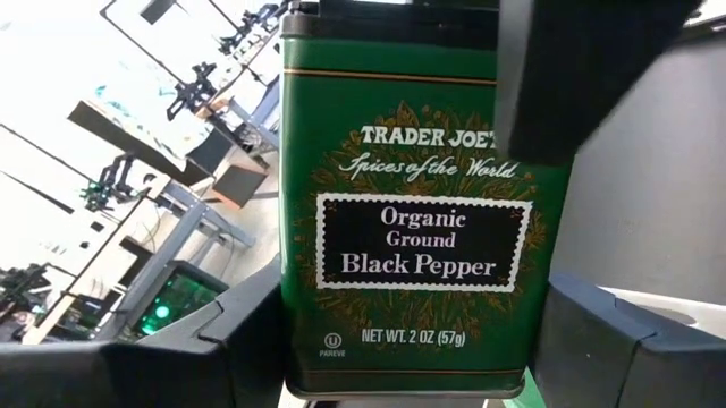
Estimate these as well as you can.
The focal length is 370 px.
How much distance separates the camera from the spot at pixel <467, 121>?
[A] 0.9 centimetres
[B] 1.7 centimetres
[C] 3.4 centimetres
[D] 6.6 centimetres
[D] 6.6 centimetres
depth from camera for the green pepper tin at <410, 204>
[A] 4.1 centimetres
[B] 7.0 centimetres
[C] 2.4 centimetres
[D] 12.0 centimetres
[B] 7.0 centimetres
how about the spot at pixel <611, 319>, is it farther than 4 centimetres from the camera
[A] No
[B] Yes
[B] Yes
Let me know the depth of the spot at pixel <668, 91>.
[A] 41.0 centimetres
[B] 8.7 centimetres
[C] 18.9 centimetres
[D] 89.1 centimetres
[A] 41.0 centimetres
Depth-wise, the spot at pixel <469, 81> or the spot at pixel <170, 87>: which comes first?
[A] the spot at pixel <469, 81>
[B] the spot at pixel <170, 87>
[A] the spot at pixel <469, 81>
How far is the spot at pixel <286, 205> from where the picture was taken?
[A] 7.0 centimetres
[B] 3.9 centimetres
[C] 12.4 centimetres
[A] 7.0 centimetres
